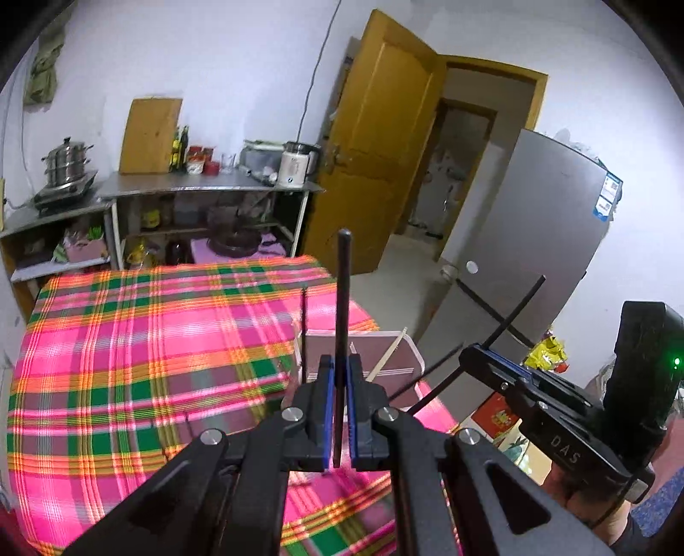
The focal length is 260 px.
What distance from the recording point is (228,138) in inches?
50.21

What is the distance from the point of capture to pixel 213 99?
41.95 inches

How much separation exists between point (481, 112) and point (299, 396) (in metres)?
3.356

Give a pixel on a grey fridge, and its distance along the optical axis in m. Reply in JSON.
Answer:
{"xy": [526, 240], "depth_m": 0.823}

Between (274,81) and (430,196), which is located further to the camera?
(430,196)

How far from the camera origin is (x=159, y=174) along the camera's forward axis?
3.482 ft

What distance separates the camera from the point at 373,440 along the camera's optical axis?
0.231 feet

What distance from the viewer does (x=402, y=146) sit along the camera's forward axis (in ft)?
5.307

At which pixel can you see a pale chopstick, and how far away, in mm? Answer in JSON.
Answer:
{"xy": [387, 355], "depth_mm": 272}

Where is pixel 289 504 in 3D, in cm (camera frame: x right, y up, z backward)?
(-5.7, -24.8, -23.3)

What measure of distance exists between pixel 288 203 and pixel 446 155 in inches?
110.32

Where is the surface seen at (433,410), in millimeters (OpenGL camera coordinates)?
(163, -198, -397)

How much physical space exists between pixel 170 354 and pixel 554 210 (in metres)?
1.200

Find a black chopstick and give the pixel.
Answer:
[342,300]

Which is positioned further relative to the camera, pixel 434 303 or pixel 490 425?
pixel 434 303

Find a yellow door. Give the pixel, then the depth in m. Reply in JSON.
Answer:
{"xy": [376, 150], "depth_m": 1.526}

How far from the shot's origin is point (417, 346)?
136.3 centimetres

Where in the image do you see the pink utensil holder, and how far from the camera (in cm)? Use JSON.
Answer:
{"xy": [406, 368], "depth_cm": 32.1}

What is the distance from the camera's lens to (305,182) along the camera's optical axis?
1.380m

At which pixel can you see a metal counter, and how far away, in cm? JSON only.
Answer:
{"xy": [205, 188], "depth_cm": 101.1}

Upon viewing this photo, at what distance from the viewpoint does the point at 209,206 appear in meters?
1.365

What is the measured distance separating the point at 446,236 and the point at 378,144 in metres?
1.771

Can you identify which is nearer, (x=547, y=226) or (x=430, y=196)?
(x=547, y=226)
